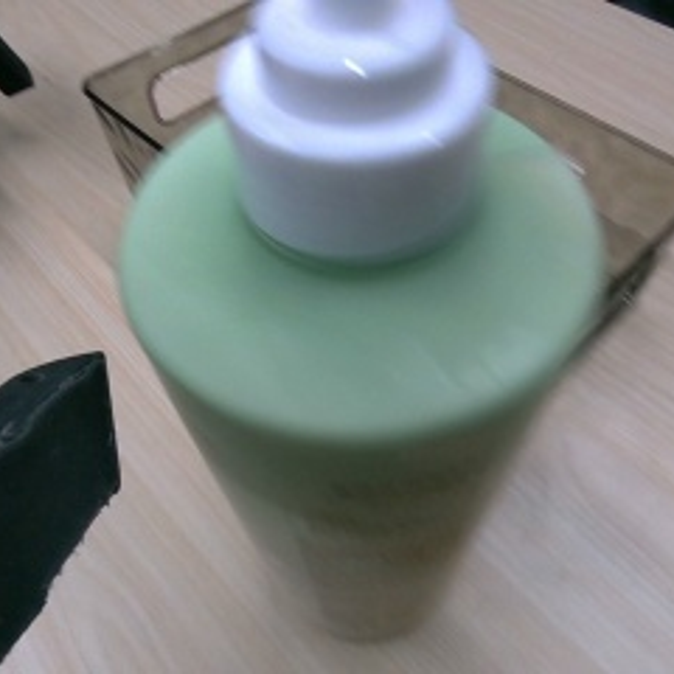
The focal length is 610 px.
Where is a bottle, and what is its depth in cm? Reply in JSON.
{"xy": [363, 245], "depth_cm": 8.4}
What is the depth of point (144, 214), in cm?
10.0
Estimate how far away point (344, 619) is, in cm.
18.7
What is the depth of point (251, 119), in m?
0.075
